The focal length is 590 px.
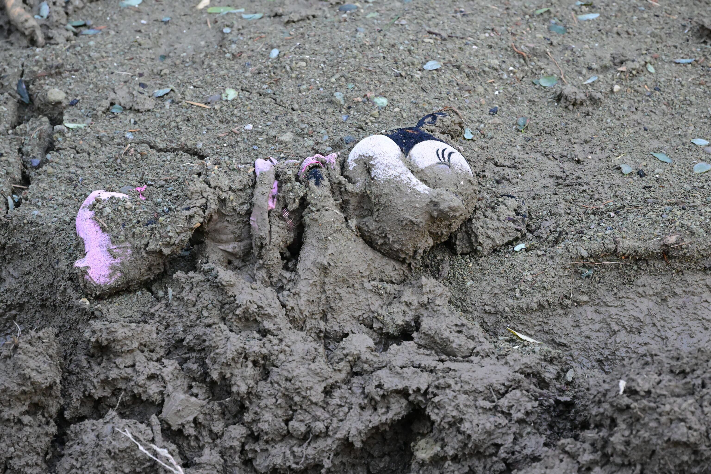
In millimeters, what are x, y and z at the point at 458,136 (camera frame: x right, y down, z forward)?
(558, -545, 3213)

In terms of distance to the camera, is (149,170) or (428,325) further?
(149,170)

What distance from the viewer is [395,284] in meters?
2.71

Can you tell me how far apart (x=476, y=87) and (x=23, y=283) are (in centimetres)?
269

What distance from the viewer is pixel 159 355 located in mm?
2389

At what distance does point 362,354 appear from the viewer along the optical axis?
7.62 feet

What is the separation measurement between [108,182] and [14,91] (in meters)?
1.18

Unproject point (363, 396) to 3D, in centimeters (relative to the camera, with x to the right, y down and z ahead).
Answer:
(3, 60, 221)

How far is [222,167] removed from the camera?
2900 mm

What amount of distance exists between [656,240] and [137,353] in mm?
2266

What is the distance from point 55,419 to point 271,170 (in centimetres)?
137

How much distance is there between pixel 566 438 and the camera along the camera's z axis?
2.01m

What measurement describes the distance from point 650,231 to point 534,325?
68 centimetres

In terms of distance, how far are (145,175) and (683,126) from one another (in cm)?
303

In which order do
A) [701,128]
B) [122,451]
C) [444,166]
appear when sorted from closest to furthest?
[122,451] < [444,166] < [701,128]

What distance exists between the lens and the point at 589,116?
3.49 meters

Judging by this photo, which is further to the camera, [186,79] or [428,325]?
[186,79]

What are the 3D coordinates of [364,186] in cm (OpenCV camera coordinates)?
(4, -23, 269)

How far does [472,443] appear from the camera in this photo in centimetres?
204

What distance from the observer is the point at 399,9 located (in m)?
4.07

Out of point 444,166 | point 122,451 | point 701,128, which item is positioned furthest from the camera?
point 701,128

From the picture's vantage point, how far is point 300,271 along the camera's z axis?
2559mm

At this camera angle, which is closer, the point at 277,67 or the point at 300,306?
the point at 300,306
